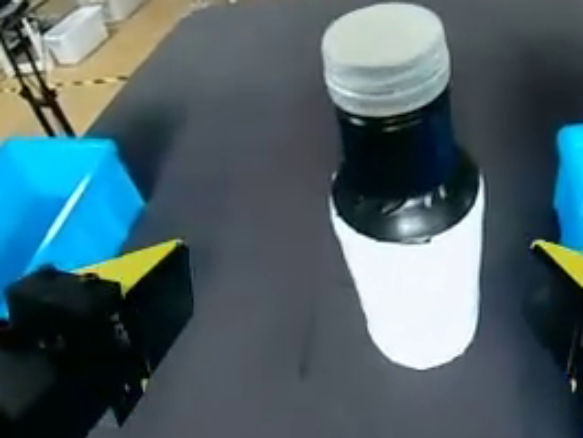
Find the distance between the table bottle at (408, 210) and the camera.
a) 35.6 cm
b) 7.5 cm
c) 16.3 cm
c

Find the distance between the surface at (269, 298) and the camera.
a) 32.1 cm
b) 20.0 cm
a

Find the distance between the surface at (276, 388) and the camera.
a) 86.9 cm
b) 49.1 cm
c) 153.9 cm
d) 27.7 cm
d

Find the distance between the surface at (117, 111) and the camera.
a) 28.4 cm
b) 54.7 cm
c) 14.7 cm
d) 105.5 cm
b

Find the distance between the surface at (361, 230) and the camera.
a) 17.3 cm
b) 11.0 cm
a

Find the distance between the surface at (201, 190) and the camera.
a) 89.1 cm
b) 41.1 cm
b

